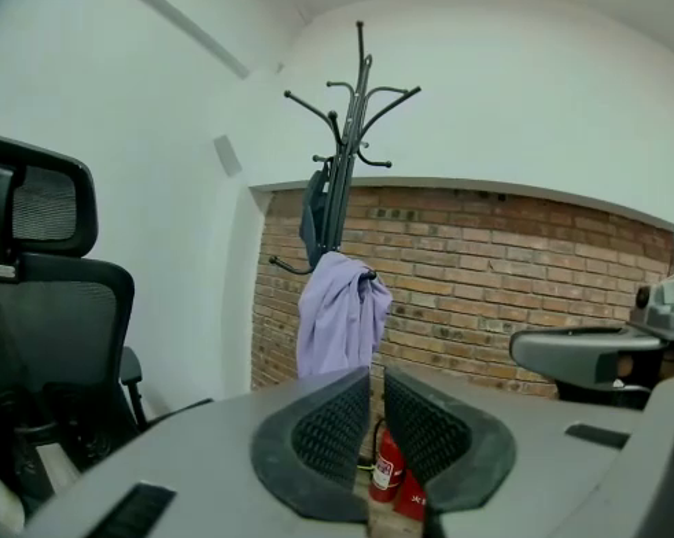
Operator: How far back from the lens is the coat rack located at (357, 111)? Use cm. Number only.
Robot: 48.1
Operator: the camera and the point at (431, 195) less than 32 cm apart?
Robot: Nope.
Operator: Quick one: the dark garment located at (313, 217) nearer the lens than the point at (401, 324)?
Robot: Yep.
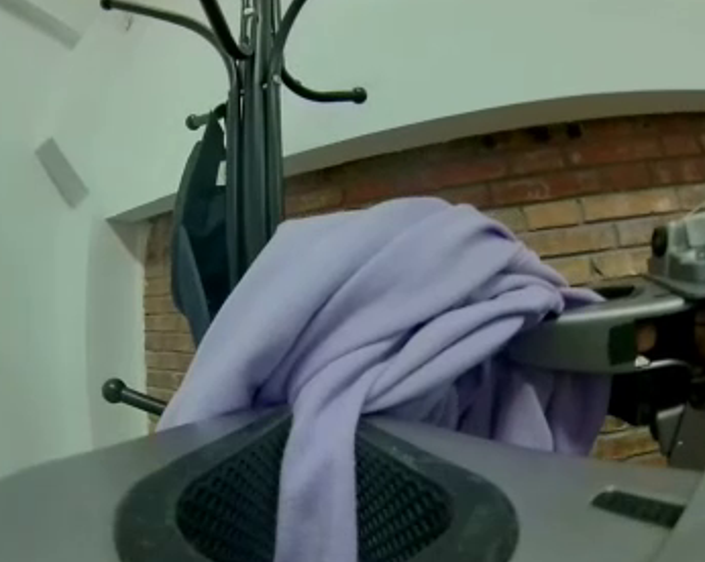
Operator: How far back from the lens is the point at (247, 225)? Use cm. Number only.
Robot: 25.0
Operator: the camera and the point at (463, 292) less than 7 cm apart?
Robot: Nope.
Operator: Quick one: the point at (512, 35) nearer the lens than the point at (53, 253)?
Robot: Yep.
